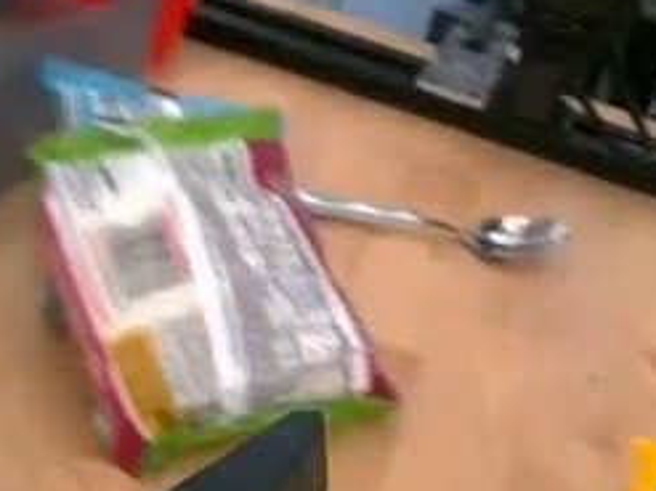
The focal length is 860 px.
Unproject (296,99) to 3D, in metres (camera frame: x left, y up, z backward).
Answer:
(0.020, 0.101, -0.607)

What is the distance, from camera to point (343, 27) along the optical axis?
740 millimetres

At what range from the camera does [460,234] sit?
48.7 cm

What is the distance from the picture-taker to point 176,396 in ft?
0.945

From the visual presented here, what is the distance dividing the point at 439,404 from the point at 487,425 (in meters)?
0.022

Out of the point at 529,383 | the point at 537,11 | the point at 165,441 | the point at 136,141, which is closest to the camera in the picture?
the point at 165,441

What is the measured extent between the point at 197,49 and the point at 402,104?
0.153 metres

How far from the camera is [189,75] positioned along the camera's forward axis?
60.0cm

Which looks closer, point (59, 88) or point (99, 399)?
point (99, 399)

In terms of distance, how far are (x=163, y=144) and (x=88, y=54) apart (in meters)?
0.089

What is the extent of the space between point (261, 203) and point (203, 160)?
0.102 ft

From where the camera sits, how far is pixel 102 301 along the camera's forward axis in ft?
0.983

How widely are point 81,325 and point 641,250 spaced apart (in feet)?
1.190

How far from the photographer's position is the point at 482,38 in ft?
2.435

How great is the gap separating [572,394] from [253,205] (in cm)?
16.9

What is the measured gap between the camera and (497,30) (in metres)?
0.762

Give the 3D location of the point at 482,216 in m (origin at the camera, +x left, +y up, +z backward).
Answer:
(-0.094, 0.018, -0.519)

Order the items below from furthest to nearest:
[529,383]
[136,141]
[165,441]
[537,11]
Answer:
[537,11] → [529,383] → [136,141] → [165,441]

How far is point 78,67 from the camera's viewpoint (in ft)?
1.345

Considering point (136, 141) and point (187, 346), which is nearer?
point (187, 346)

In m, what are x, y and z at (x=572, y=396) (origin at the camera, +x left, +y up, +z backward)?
(-0.112, -0.070, -0.384)

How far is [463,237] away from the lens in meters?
0.486
